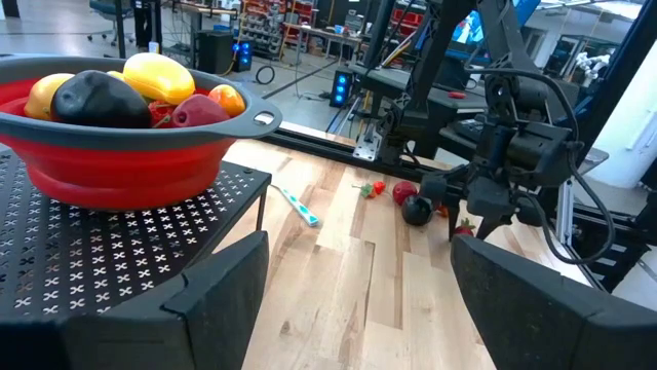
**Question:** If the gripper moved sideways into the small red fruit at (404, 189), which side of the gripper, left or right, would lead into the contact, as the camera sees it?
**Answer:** right

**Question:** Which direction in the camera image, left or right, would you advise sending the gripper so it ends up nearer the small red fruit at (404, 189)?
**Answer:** right

